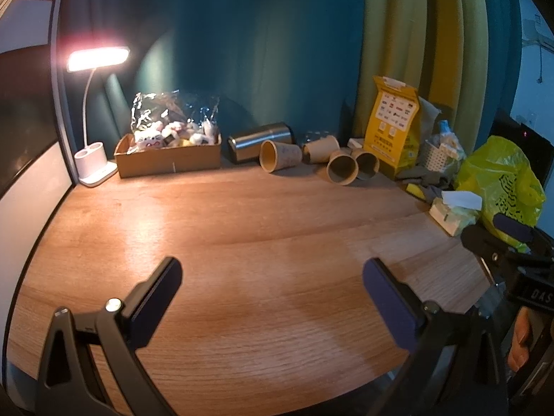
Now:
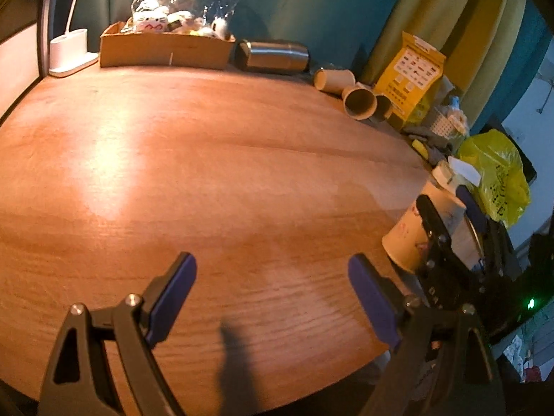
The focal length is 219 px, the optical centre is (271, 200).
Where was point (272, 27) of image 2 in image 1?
[255, 112]
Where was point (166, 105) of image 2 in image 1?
[172, 216]
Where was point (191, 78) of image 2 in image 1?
[191, 184]
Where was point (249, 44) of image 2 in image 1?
[234, 141]
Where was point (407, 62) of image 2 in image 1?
[386, 106]
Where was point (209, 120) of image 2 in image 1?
[203, 226]
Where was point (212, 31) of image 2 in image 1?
[202, 136]
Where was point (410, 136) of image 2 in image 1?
[403, 182]
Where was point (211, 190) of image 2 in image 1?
[202, 283]
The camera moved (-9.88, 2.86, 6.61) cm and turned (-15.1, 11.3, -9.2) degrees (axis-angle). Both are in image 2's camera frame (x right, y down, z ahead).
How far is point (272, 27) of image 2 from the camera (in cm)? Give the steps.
In image 1: (255, 112)
Lens distortion: too large to triangulate
Depth ≈ 41.7 cm
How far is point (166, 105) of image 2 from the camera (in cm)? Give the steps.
In image 1: (172, 216)
Lens distortion: too large to triangulate
Depth ≈ 23.9 cm
